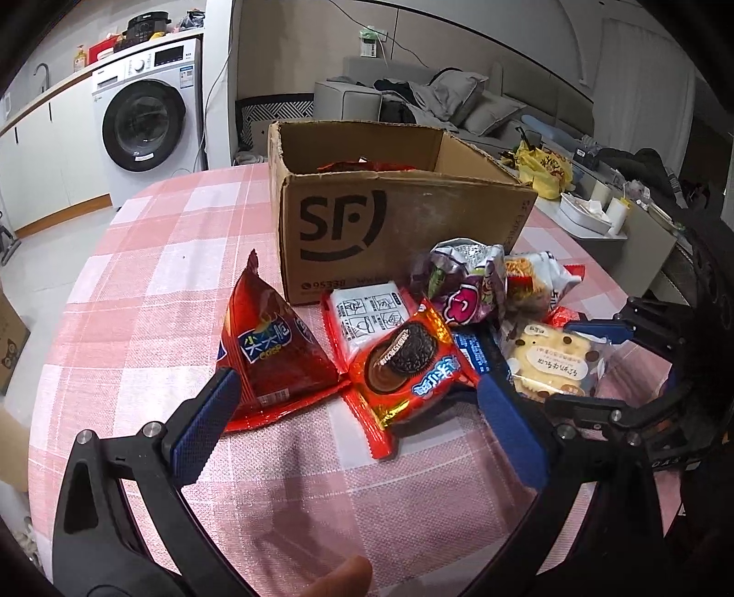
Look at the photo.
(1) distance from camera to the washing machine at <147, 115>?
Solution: 116.8 cm.
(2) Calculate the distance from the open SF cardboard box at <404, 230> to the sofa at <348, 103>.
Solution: 145.0 cm.
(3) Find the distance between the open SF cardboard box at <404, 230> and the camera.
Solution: 21.8 cm.
